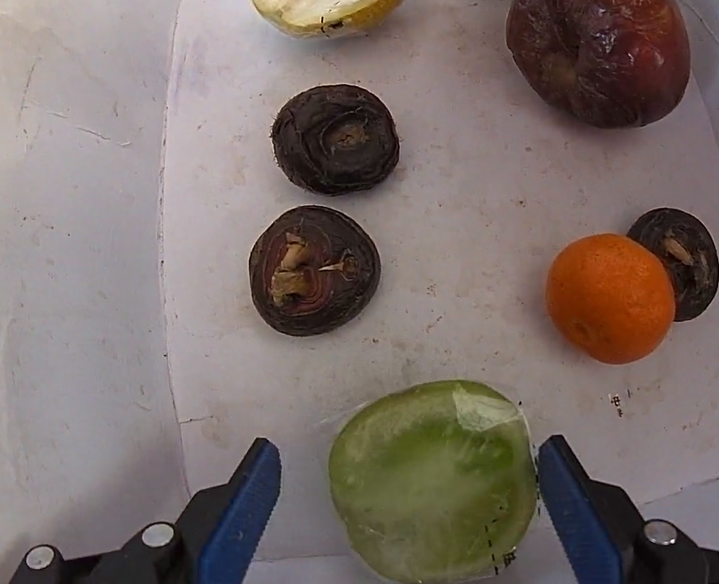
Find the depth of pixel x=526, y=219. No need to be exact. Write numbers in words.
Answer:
Fifteen centimetres
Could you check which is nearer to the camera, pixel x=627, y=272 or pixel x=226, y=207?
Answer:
Pixel x=627, y=272
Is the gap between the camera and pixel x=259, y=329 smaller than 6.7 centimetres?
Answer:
No
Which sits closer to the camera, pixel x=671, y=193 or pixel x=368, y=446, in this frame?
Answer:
Pixel x=368, y=446
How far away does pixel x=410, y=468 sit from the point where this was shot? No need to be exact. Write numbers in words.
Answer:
Eleven centimetres
